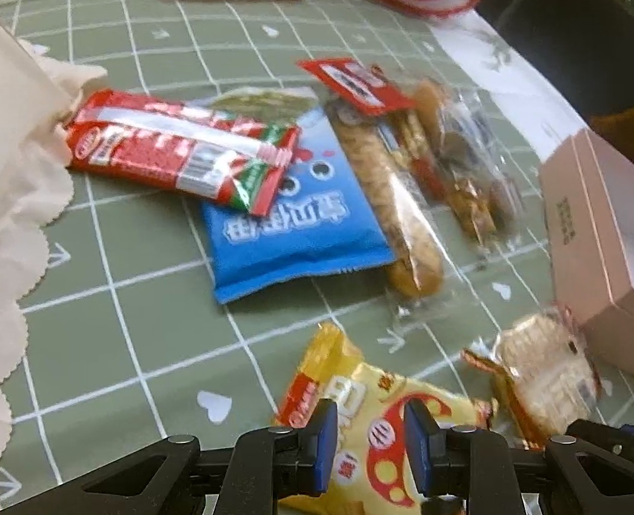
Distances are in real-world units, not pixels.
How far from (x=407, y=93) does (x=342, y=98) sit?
0.194ft

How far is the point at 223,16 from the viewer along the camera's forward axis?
36.8 centimetres

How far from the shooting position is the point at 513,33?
82.26 inches

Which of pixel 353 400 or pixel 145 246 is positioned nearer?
pixel 353 400

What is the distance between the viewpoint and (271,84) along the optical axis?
330mm

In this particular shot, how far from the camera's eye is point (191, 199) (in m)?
0.246

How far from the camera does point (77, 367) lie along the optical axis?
17.5 centimetres

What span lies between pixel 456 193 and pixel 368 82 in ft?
0.338

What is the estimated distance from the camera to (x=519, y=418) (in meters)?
0.220

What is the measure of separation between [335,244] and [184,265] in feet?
0.255

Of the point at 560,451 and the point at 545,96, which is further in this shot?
the point at 545,96

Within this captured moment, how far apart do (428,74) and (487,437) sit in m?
0.420

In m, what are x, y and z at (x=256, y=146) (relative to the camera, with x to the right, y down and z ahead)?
(-0.034, -0.061, 0.243)

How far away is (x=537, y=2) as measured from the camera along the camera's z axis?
190.0cm

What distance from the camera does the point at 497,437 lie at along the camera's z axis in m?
0.091

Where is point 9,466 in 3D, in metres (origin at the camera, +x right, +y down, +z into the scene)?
(-0.129, 0.080, 0.139)

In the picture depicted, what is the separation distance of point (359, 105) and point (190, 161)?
0.370 ft

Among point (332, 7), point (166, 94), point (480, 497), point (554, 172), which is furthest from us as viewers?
point (332, 7)

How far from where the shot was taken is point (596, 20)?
1652 mm

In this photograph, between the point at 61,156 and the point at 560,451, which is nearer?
the point at 560,451

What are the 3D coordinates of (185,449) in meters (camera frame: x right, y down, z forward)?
(-0.029, 0.040, 0.088)

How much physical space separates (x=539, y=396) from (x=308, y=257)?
0.148 meters

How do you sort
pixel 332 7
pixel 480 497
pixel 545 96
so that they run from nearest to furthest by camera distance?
pixel 480 497
pixel 332 7
pixel 545 96
